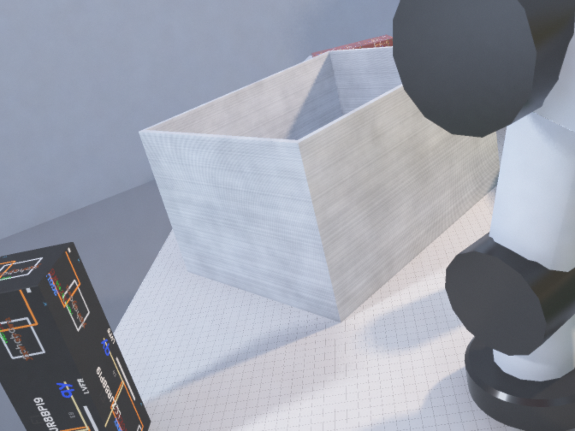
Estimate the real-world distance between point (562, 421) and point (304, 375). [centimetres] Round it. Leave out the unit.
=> 25
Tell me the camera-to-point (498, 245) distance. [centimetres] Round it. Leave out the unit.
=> 45
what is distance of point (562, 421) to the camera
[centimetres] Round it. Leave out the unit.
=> 47
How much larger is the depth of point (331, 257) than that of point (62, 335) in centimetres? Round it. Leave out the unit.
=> 18
